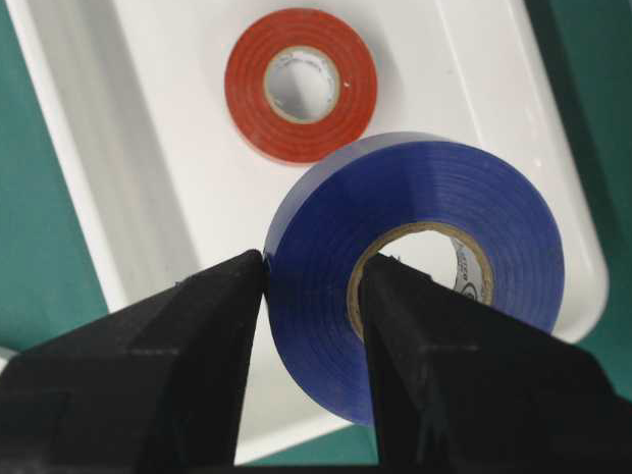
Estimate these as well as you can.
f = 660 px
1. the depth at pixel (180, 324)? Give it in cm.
10.3
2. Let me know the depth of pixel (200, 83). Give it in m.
0.328
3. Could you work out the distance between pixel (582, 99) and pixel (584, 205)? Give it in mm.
76
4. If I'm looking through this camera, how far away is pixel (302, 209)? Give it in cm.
14.1
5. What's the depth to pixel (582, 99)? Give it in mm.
353
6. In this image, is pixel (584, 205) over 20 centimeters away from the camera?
yes
